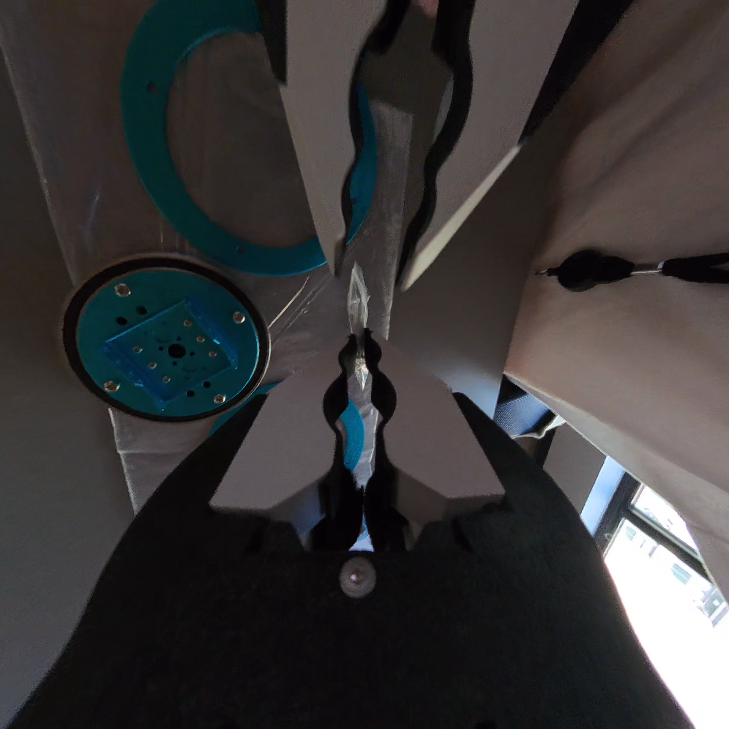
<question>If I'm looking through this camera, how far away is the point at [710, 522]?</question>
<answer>Approximately 209 mm.</answer>
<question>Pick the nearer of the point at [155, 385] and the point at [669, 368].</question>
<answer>Closer: the point at [155, 385]</answer>
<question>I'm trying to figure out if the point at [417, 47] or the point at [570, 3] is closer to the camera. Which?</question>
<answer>The point at [570, 3] is closest.</answer>
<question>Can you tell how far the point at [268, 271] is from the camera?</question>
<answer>Somewhere near 178 mm.</answer>
